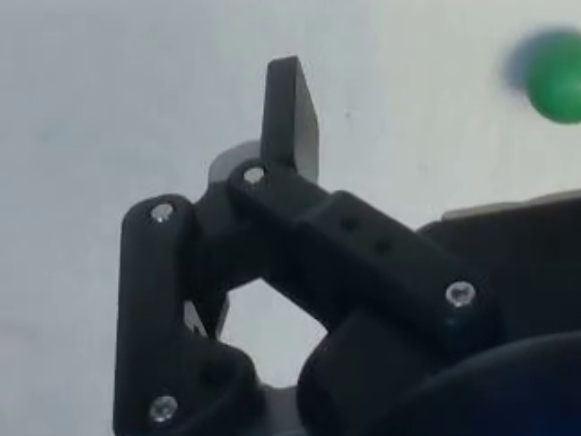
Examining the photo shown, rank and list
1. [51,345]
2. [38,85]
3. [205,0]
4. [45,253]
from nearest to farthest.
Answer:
[205,0] → [38,85] → [45,253] → [51,345]

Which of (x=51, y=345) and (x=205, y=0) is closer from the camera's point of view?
(x=205, y=0)

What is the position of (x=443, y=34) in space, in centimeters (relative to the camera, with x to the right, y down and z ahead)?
(7.4, -8.8, 52.1)

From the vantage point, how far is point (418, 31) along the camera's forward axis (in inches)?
20.49

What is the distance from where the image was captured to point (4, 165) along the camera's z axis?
59.0 cm

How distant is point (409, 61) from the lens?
533 mm

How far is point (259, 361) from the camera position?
70.0 cm

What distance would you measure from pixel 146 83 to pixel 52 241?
0.13 metres

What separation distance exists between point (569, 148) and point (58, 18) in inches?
10.52

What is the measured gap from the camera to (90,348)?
697 mm

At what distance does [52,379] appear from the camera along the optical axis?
719 millimetres

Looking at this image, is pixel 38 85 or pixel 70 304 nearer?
pixel 38 85

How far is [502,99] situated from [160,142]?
17.9 centimetres

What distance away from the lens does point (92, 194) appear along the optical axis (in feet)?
1.98

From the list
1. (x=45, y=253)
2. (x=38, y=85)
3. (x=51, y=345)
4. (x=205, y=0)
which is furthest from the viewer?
(x=51, y=345)

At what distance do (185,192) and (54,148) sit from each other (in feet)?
0.24

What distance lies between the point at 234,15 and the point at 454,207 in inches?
6.65

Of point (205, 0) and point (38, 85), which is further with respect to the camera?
point (38, 85)

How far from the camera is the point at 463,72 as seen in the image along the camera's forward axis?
53.6 centimetres

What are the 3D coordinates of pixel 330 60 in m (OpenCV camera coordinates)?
(0.020, -0.078, 0.534)

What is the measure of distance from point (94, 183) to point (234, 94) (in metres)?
0.10

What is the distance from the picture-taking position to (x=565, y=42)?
49.9cm

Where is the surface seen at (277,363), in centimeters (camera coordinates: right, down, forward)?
(-0.8, 9.3, 70.2)
